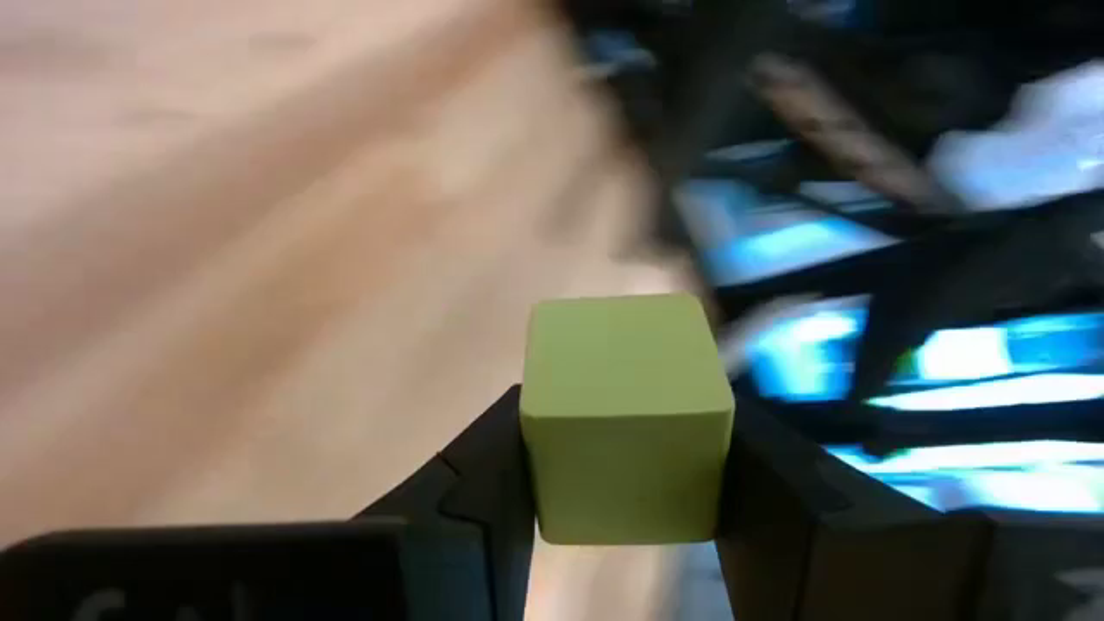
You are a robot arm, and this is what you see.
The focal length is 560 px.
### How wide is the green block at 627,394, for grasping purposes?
30mm.

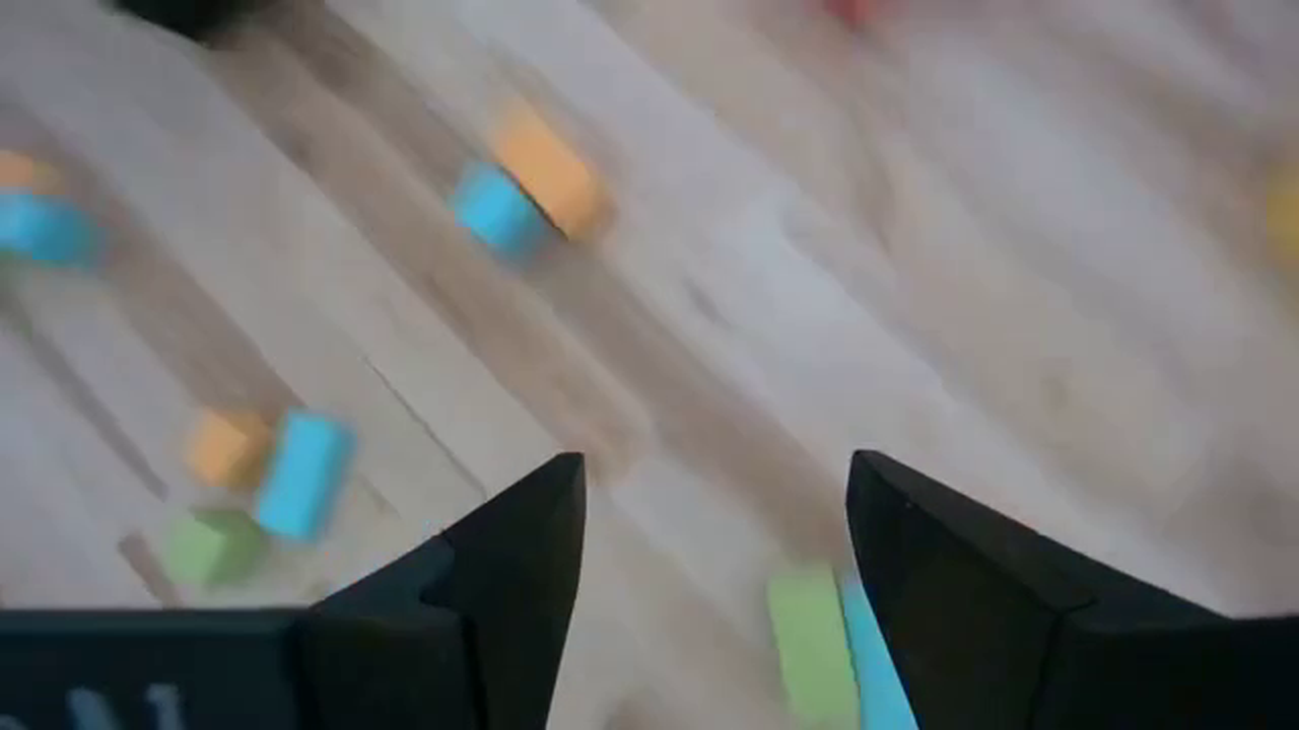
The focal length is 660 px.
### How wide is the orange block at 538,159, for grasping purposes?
29mm.

